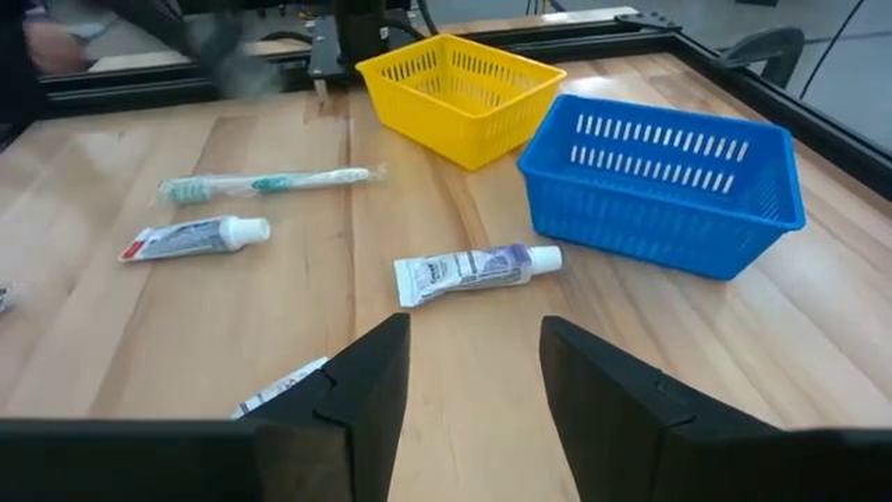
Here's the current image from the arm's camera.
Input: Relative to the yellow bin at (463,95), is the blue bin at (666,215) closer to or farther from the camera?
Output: Closer
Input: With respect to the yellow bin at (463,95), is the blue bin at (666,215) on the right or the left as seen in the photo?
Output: Right
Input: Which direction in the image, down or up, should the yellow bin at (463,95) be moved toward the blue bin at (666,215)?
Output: Down
